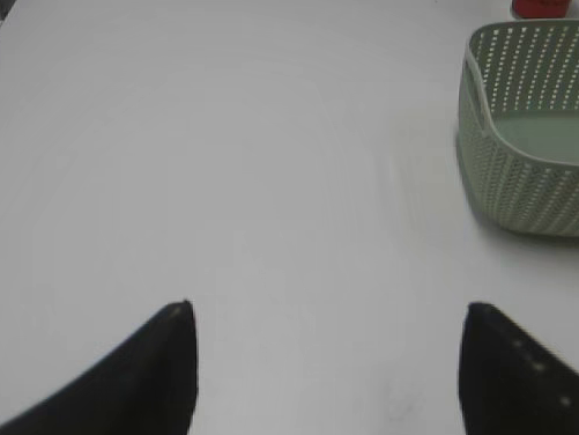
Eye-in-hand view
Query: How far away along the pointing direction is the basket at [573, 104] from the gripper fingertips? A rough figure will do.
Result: 38 centimetres
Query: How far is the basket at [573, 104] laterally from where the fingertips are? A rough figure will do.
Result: right by 21 centimetres
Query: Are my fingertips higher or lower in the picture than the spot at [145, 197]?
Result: lower
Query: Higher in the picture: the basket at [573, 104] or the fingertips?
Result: the basket at [573, 104]
